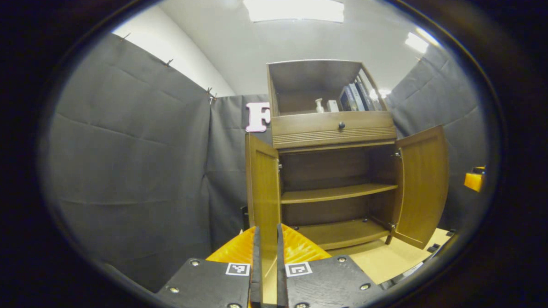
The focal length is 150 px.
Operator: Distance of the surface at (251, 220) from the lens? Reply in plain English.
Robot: About 13.2 centimeters from the camera.
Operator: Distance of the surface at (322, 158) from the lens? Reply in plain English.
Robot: About 33.8 centimeters from the camera.
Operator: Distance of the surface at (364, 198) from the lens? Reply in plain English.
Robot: About 31.8 centimeters from the camera.
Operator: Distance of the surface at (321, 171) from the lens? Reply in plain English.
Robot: About 33.6 centimeters from the camera.
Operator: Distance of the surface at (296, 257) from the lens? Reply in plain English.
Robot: About 7.7 centimeters from the camera.
